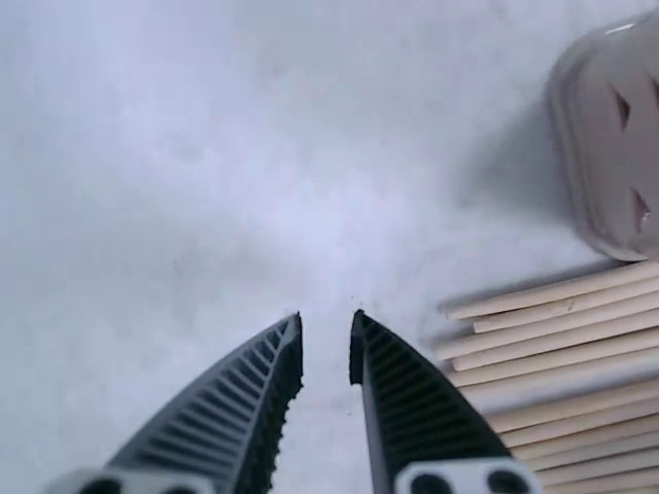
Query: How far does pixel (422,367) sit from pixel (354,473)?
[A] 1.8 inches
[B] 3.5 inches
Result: B
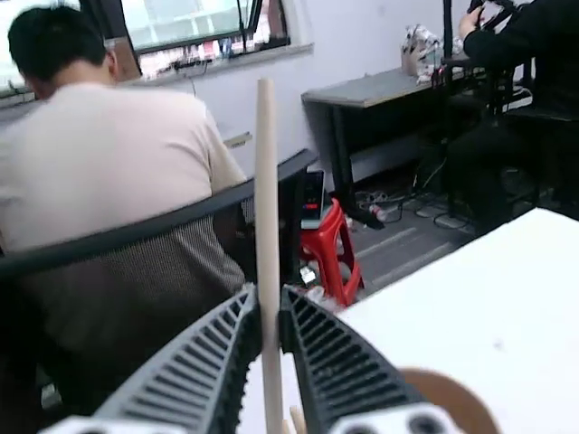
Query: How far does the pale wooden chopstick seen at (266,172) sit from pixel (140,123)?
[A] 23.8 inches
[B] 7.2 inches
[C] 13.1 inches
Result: A
